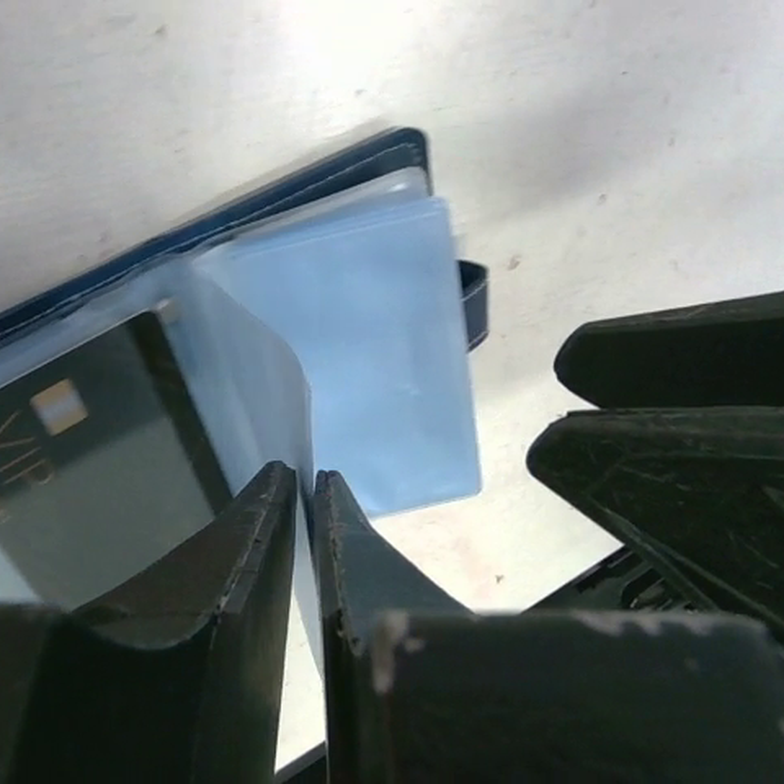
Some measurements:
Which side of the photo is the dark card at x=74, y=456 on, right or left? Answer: left
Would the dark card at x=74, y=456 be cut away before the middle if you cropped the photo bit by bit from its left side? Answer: yes
